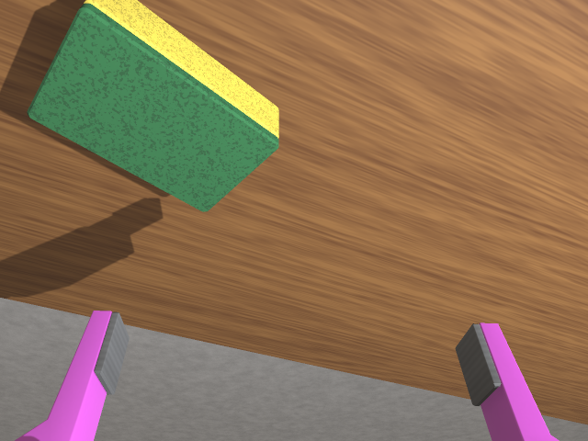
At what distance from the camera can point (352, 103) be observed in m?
0.221

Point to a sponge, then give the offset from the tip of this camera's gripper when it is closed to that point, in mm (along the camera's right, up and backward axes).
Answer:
(154, 104), offset (-60, 82, -57)

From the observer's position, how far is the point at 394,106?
0.734ft

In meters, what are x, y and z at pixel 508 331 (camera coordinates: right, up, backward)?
(0.197, -0.102, -0.409)

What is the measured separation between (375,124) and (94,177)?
0.169m

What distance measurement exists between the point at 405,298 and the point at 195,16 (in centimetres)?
27.2

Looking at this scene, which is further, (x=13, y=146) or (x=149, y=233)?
(x=149, y=233)

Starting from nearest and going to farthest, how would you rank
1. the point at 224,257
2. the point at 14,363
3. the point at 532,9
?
the point at 532,9 < the point at 224,257 < the point at 14,363

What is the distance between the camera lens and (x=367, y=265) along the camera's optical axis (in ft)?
1.074

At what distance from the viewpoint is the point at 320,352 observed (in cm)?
43.9

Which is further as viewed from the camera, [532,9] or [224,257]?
[224,257]

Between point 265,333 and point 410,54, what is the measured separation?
11.29 inches

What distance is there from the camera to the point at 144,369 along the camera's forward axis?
2.081 m

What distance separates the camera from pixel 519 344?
0.429m

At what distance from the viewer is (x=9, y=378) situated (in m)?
2.149

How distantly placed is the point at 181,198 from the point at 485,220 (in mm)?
198

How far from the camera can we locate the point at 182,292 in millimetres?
352

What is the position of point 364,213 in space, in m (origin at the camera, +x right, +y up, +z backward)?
(0.046, 0.005, -0.284)
